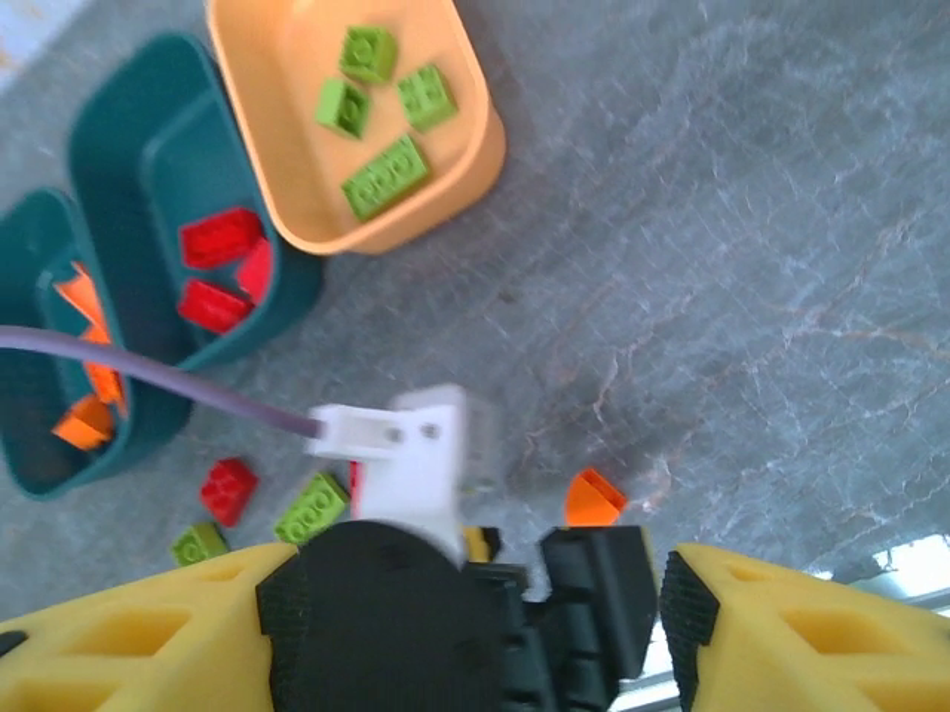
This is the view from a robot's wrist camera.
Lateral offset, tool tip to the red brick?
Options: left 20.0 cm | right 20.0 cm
left 20.0 cm
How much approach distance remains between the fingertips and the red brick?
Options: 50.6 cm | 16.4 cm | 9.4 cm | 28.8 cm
28.8 cm
